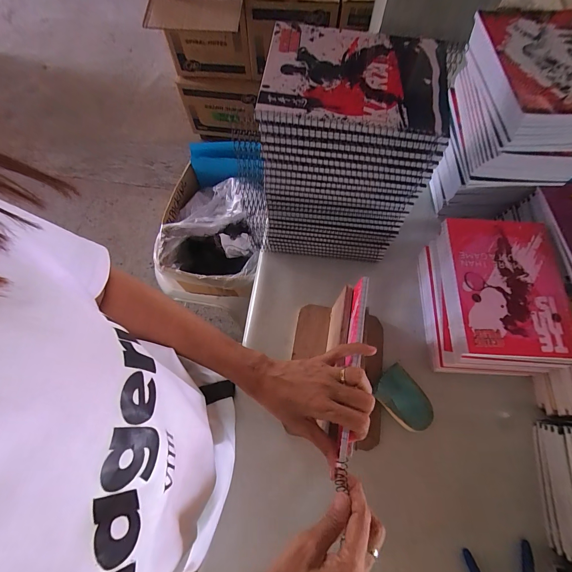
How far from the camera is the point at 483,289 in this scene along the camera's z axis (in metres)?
0.405

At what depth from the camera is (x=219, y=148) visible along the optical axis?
663 millimetres

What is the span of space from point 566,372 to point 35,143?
2061mm

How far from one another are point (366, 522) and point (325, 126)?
1.223 ft

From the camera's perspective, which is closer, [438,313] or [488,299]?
[488,299]

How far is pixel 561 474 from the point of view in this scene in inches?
15.34

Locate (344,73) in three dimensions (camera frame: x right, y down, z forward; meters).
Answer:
(0.063, -0.227, 0.326)

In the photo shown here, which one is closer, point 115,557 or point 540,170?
point 115,557

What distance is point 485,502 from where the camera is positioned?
0.404 metres

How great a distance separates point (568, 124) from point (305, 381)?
1.423 feet

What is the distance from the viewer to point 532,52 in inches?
15.26

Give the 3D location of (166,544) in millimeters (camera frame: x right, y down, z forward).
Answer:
(-93, 199, 235)

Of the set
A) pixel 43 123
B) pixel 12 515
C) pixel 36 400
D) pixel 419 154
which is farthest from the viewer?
pixel 43 123

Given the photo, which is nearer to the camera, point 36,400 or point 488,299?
point 36,400

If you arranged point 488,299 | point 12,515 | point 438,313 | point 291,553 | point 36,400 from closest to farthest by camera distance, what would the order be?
point 12,515, point 36,400, point 291,553, point 488,299, point 438,313

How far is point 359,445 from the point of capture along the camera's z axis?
1.390 feet

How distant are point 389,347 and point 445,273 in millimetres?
142

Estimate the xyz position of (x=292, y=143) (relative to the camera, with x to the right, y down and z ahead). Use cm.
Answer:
(0.7, -15.5, 33.1)

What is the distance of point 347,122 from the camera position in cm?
30.5

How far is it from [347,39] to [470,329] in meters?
0.376

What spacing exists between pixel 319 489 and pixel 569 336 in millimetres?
379

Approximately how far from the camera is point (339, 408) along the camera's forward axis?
301 mm

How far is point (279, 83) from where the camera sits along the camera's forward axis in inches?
12.55
